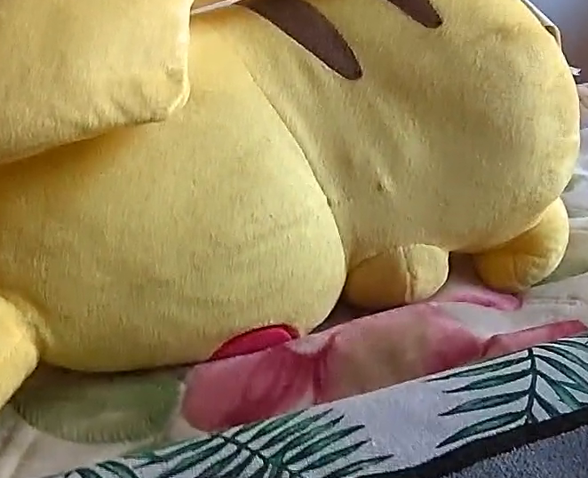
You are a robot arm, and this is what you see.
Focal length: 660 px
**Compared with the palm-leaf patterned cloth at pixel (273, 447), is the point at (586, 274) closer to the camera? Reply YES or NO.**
NO

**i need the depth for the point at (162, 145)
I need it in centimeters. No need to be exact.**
28

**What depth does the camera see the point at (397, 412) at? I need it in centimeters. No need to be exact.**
24

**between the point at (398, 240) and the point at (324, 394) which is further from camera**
point at (398, 240)

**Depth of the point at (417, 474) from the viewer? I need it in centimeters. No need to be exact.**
20

